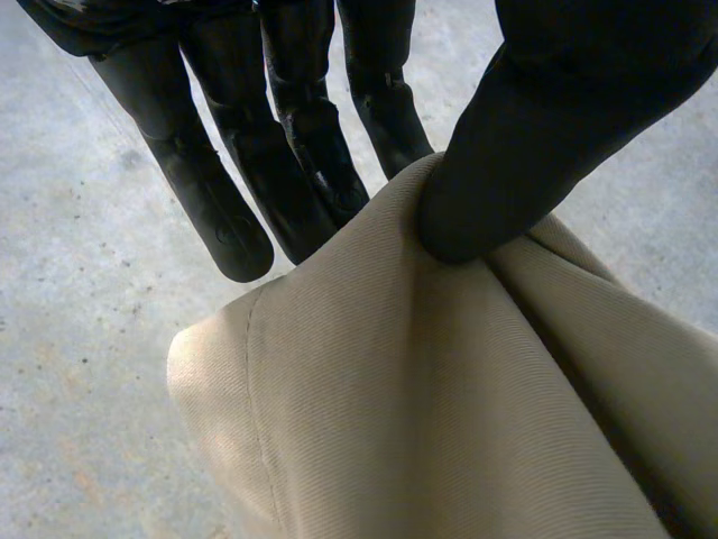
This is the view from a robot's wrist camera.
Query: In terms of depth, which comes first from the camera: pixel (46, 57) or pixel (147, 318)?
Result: pixel (147, 318)
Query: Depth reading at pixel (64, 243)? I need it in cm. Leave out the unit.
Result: 72.4
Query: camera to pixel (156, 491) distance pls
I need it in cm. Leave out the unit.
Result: 61.3
